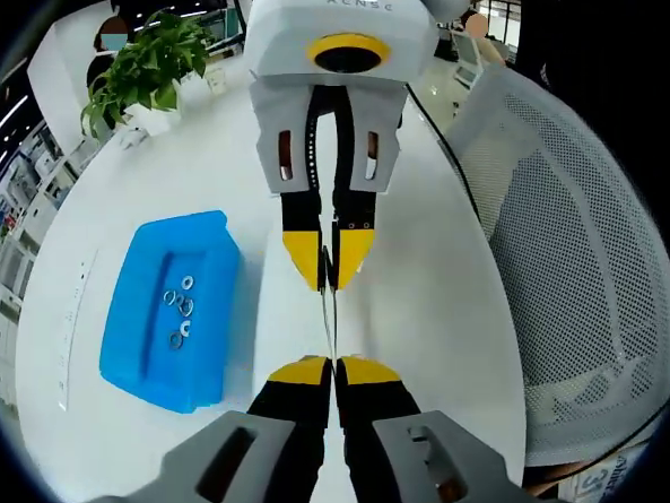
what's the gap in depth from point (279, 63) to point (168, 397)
Behind point (279, 63), at a greater camera distance, sits point (168, 397), by 4.5 centimeters.
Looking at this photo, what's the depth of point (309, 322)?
Point (309, 322) appears at a camera distance of 18.7 centimeters.
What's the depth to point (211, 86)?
Point (211, 86) sits 53.0 centimeters from the camera.
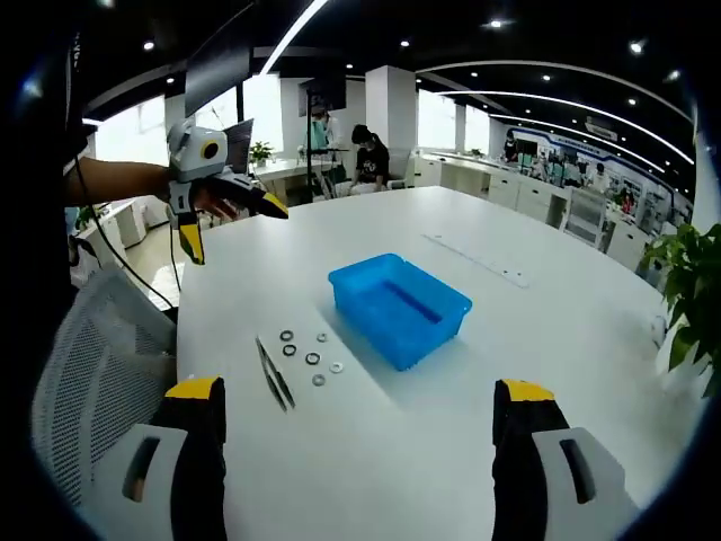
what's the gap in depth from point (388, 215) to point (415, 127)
Behind point (388, 215), at a greater camera distance, sits point (415, 127), by 318.1 centimeters.
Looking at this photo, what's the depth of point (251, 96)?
Point (251, 96) appears at a camera distance of 285.0 centimeters.
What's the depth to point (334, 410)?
Point (334, 410) sits 21.3 centimeters from the camera.
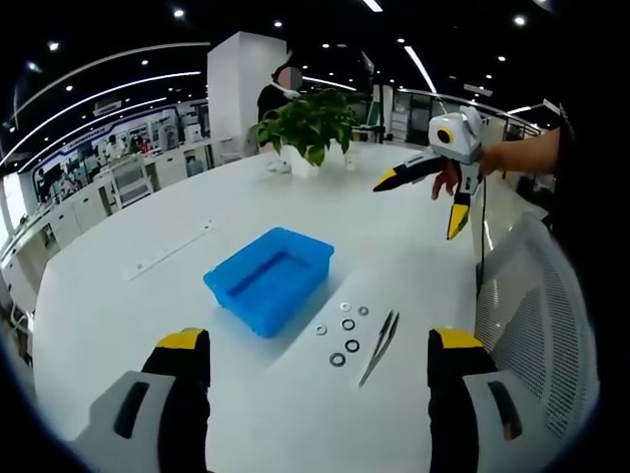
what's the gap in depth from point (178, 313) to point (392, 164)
Behind point (178, 313), at a greater camera distance, sits point (392, 164), by 74.5 centimeters.
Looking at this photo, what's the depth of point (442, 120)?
Point (442, 120) appears at a camera distance of 22.5 centimeters.
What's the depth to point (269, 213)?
Point (269, 213) sits 53.8 centimeters from the camera.
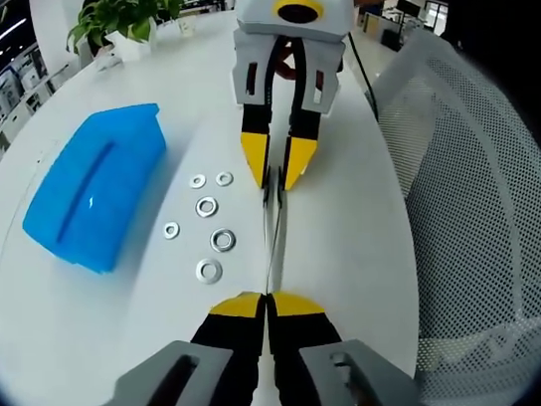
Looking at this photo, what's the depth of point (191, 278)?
Point (191, 278) appears at a camera distance of 13.9 centimeters.
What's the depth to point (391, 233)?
Point (391, 233) sits 16.1 centimeters from the camera.
